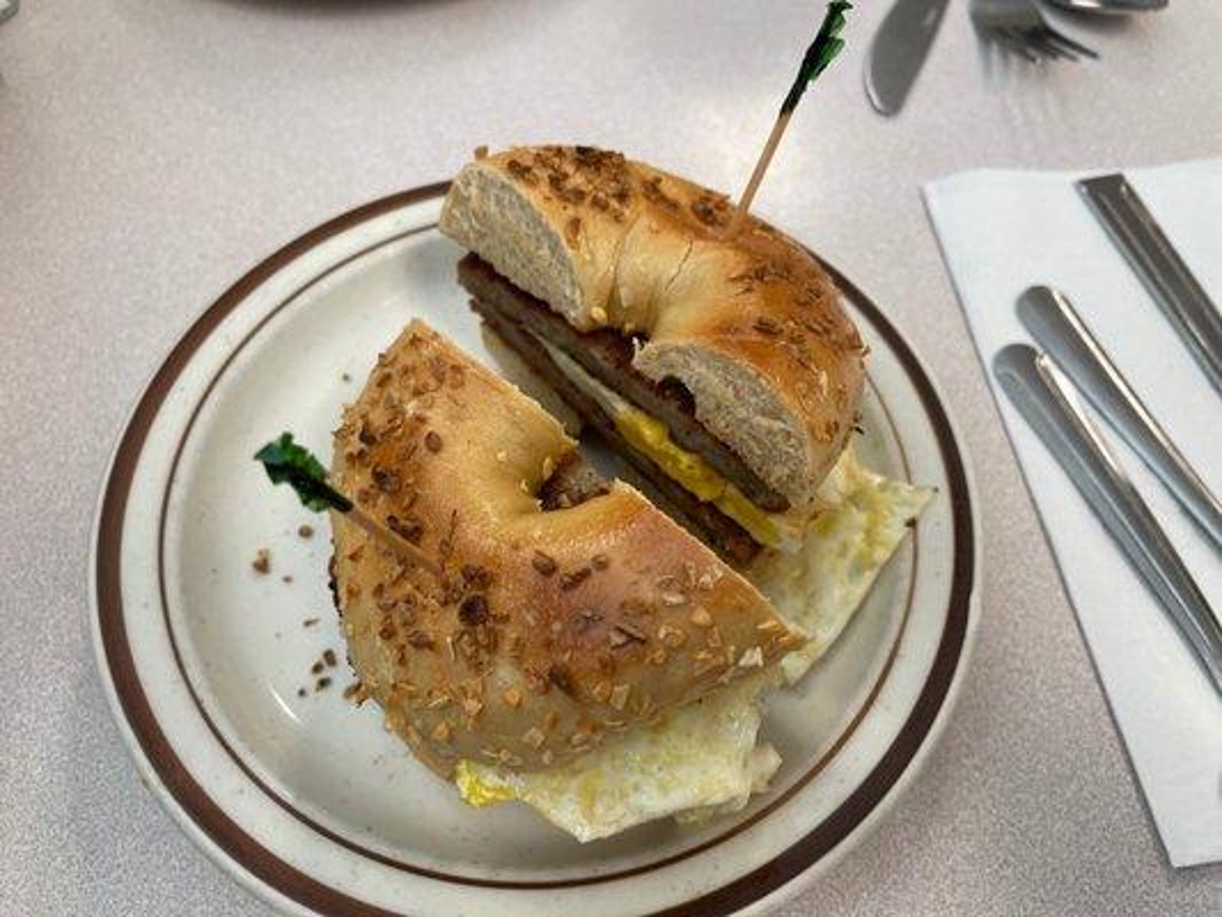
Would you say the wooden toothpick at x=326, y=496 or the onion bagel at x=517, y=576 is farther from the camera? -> the onion bagel
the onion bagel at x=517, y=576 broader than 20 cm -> nope
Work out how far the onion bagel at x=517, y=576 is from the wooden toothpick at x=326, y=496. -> about 6.7 cm
